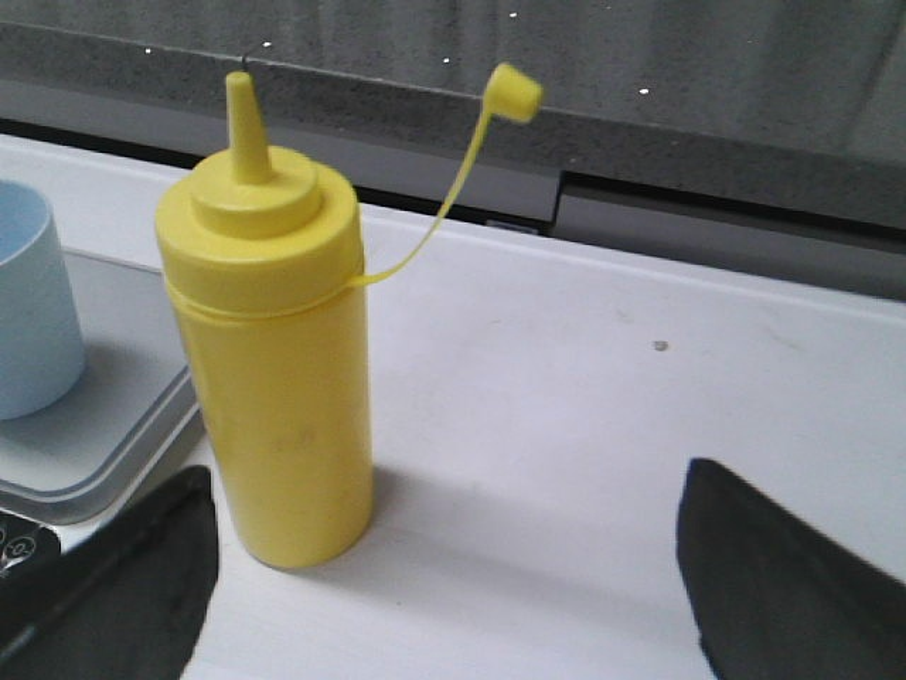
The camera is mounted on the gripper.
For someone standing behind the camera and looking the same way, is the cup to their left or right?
Left
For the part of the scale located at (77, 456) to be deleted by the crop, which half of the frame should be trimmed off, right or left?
Left
